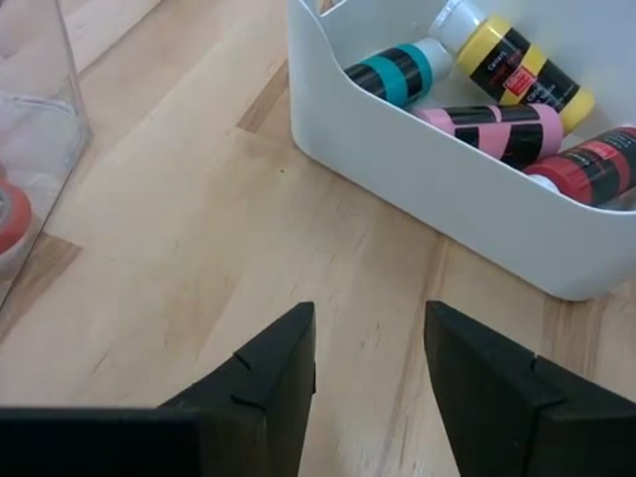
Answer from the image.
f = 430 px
### How far away does the point at (40, 137) sit from the point where this was shot, in centimetres?
21.1 cm

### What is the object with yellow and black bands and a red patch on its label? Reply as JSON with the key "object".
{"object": "paint bottle"}

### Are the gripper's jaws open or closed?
The gripper's jaws are open, with a gap between them.

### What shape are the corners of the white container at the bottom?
The corners of the white container are rounded.

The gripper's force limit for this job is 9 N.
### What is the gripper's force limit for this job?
9 N

### Compare the point at (100, 44) with the white bin located at (463, 199): which one is closer to the camera?
the white bin located at (463, 199)

### How far apart, point to point, are the point at (312, 346) and the point at (93, 115), in centimetres?
19.6 cm

